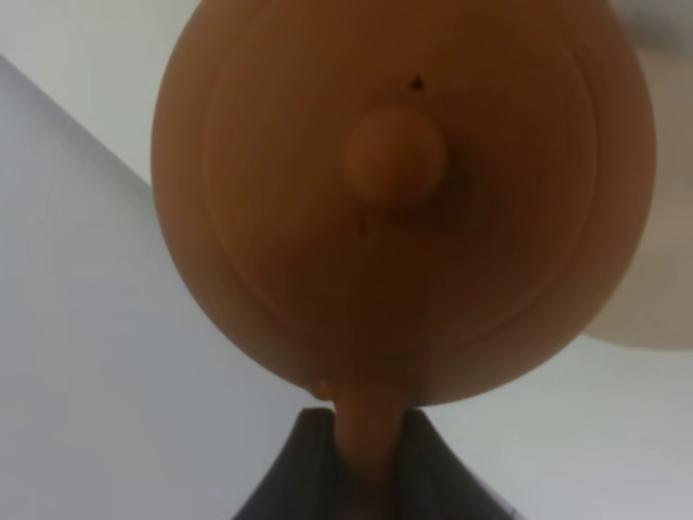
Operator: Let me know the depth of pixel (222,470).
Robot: 0.321 meters, roughly.
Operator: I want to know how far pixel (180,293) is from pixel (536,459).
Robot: About 0.181 meters, straight-line.
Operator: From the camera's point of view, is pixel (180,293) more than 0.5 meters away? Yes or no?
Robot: no
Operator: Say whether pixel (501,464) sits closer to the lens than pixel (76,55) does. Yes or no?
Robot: no
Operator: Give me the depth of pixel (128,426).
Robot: Roughly 0.302 meters.
